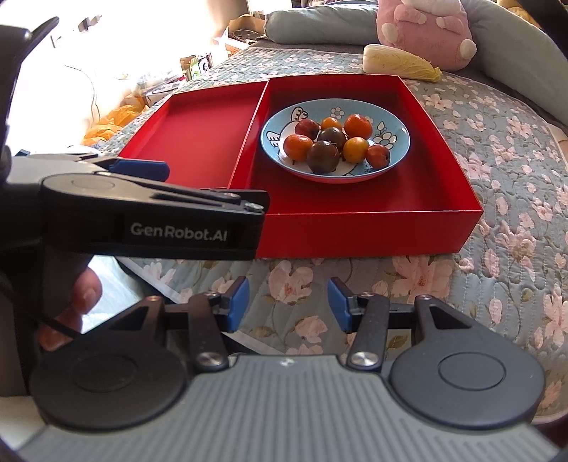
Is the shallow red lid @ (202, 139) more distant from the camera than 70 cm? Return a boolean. false
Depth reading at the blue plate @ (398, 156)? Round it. about 30 cm
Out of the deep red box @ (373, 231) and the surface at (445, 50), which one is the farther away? the surface at (445, 50)
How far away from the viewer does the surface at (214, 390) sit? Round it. about 5 cm
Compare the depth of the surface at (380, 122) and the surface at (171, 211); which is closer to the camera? the surface at (171, 211)
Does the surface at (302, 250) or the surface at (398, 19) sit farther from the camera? the surface at (398, 19)
